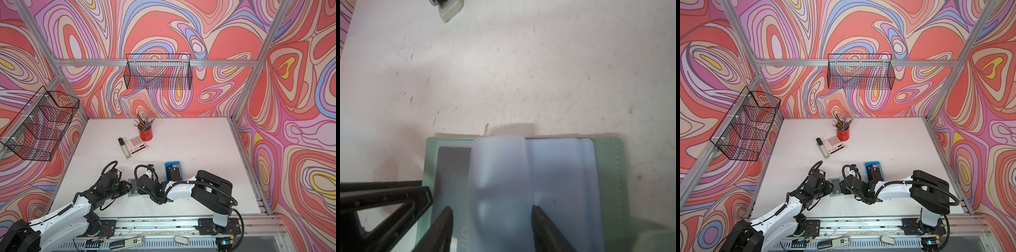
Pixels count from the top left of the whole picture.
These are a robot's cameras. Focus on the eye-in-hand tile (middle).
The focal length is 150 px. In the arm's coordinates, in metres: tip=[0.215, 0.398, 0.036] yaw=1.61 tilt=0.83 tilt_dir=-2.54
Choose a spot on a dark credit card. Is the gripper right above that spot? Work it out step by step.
Dark credit card: at (452, 167)
Where the gripper would land: (490, 212)
Offset right in the image ≈ -0.047 m
Offset up in the image ≈ 0.027 m
Image right, in the arm's axes = (cos(yaw), sin(yaw)) = (cos(1.61), sin(1.61)) = (-0.039, 0.999)
Image up, in the arm's axes = (-sin(yaw), cos(yaw)) = (-0.999, -0.039)
Move = offset right · image right + offset up · image up = -0.047 · (-0.039, 0.999) + 0.027 · (-0.999, -0.039) = (-0.025, -0.048) m
Goal = tip + move = (0.215, 0.398) + (-0.025, -0.048) = (0.190, 0.350) m
Length of the move = √((-0.025)² + (-0.048)²) = 0.054 m
Lined up (within 0.02 m)? 0.054 ≥ 0.02, so no
